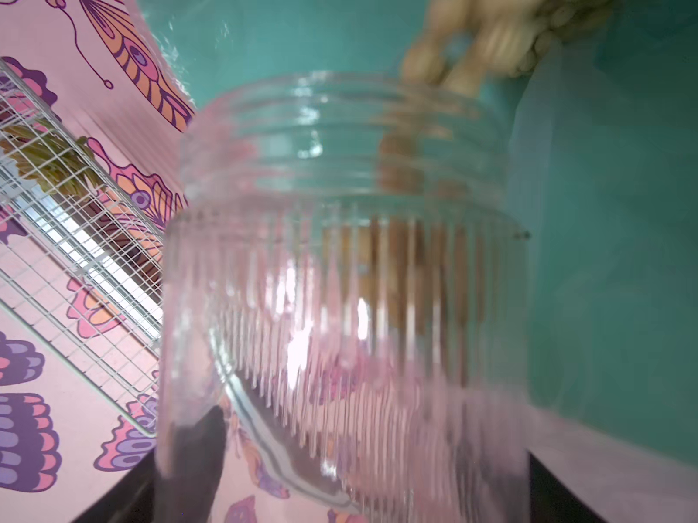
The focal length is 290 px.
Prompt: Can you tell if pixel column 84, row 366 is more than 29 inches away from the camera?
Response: no

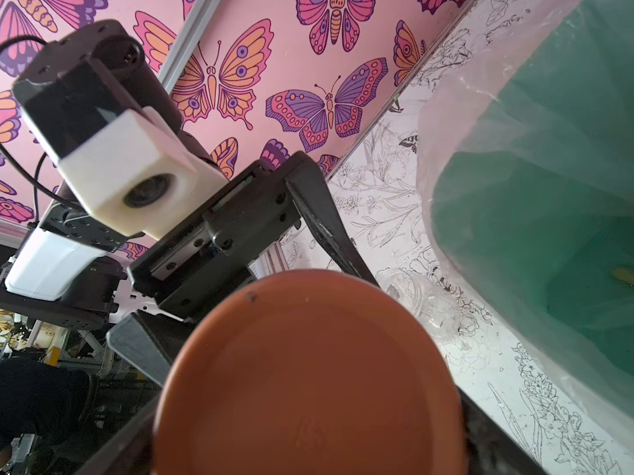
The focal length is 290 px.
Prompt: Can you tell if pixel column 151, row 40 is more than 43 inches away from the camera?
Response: no

